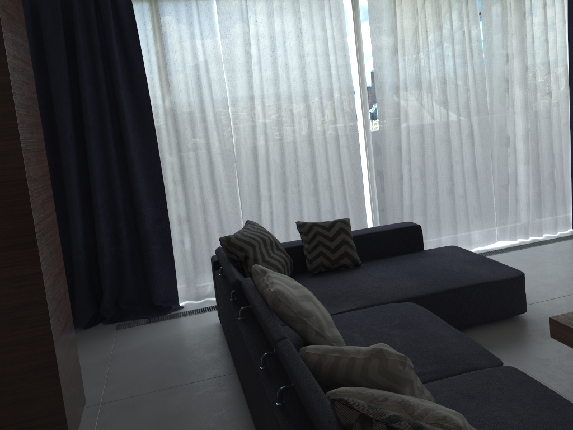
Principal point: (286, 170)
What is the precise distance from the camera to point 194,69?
3945 millimetres

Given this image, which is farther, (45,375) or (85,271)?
(85,271)

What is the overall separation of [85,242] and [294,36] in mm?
2353

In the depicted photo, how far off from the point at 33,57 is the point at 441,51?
3.33 metres

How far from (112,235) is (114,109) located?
982 mm

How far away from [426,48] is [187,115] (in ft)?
7.17

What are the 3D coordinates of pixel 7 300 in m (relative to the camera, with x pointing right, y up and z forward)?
(-1.23, -0.57, 2.18)

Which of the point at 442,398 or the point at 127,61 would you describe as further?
the point at 127,61

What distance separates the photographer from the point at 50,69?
142 inches

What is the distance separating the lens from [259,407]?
79.2 inches

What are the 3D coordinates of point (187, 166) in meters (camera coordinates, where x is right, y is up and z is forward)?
(-0.81, 0.04, 4.03)

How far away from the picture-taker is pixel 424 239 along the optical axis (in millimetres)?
4514

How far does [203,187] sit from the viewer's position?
13.3ft

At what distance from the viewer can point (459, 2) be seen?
4420 mm

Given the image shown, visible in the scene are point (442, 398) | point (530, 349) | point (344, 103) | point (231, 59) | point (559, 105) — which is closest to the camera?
point (442, 398)

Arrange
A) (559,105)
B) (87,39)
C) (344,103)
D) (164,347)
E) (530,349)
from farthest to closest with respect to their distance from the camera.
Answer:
(559,105), (344,103), (87,39), (164,347), (530,349)

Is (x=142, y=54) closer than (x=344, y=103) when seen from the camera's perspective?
Yes

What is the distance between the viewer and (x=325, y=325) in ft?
7.31

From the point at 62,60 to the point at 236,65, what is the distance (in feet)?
4.28

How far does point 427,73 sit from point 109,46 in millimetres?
2688

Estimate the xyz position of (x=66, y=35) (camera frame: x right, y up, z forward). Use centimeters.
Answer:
(-165, 101, 369)

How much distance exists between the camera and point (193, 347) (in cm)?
326

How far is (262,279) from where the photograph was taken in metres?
2.40
